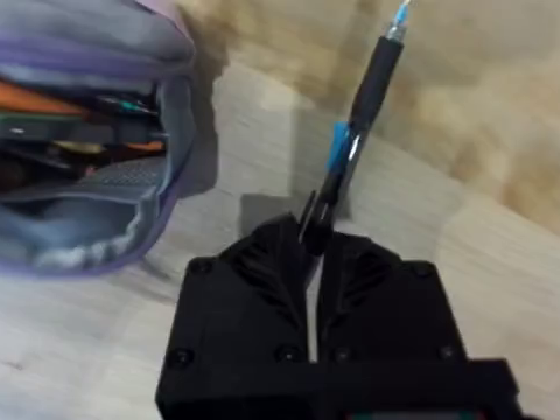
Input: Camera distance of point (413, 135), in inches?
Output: 8.3
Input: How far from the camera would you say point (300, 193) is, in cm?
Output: 22.2
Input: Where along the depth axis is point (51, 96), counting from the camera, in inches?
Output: 6.9
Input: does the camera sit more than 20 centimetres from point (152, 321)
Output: yep
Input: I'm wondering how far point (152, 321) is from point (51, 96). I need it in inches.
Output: 5.2
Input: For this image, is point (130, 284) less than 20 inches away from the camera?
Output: yep
